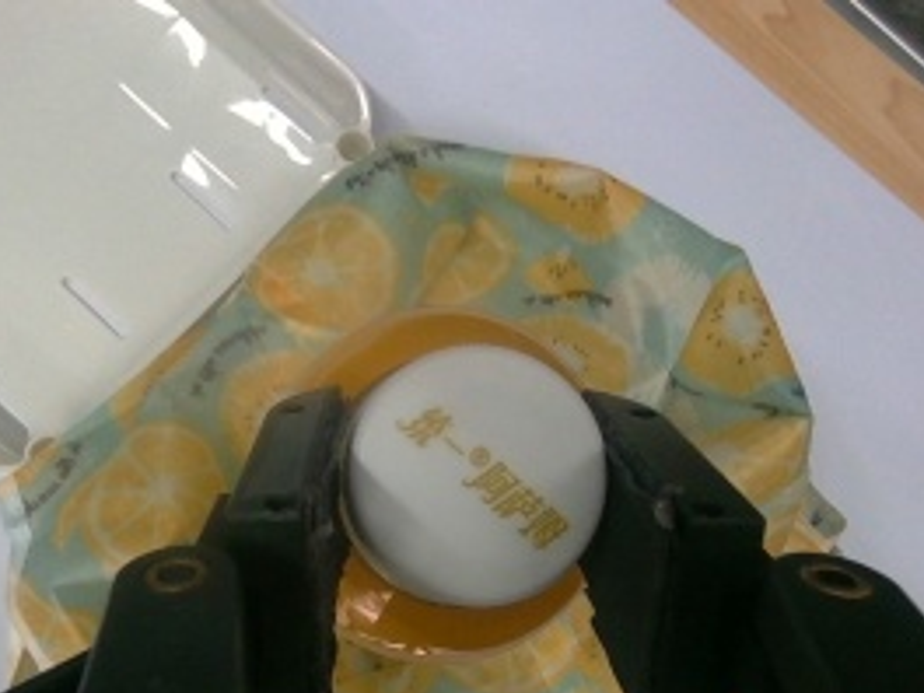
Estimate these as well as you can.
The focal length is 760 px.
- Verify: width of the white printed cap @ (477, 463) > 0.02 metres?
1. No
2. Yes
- 2. Yes
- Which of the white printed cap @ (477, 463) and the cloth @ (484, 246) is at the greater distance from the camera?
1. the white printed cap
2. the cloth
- 2. the cloth
